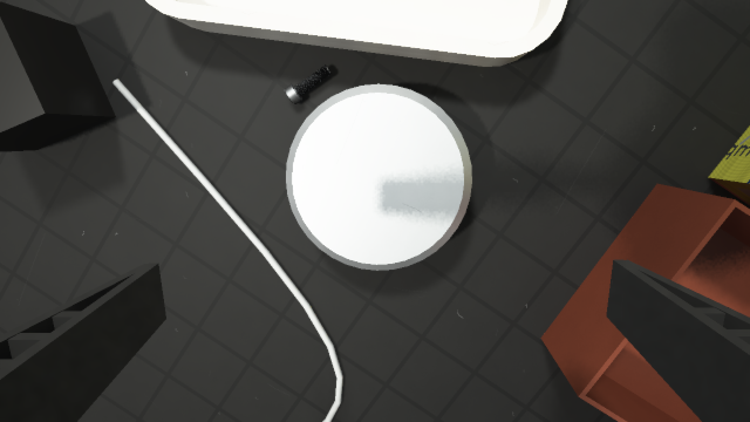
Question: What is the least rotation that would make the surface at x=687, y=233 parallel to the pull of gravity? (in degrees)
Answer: 0

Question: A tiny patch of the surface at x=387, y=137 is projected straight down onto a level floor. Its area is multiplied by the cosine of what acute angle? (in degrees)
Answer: 0

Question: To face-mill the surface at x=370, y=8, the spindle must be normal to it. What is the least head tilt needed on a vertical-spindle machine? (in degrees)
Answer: 0

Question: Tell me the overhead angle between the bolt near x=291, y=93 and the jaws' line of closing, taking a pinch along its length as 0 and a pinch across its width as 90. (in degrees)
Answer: 33

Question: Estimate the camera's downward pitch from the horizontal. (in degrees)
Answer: 80

